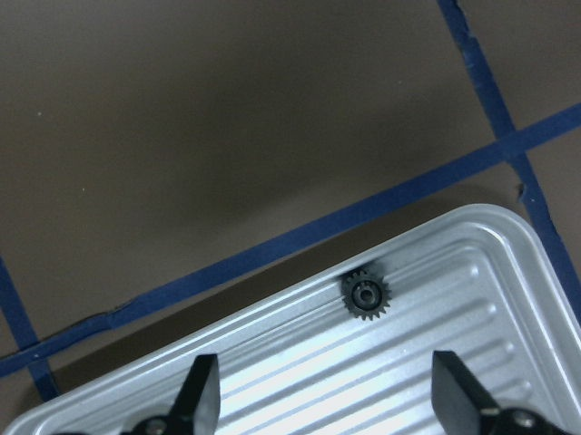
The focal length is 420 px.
### The spot at x=234, y=371 — depth?
[A] 29.5 centimetres [B] 8.3 centimetres [C] 12.6 centimetres [D] 19.3 centimetres
D

### Camera distance of the spot at x=13, y=181?
[A] 19.4 centimetres [B] 12.6 centimetres
A

### the depth at the spot at x=234, y=331?
[A] 19.2 centimetres [B] 10.4 centimetres
A

### how far away is the spot at x=161, y=266 from the camera in this shot
[A] 7.6 centimetres [B] 12.1 centimetres [C] 19.4 centimetres
C

### Depth to the spot at x=215, y=37, please.
[A] 19.3 centimetres [B] 35.7 centimetres
A

### Find the distance between the spot at x=533, y=275 and the camera.
[A] 35.8 centimetres [B] 18.7 centimetres
B

### Work out how far the spot at x=443, y=256 is from the camera's viewpoint.
[A] 11.0 centimetres [B] 19.1 centimetres [C] 57.4 centimetres [D] 33.2 centimetres
B

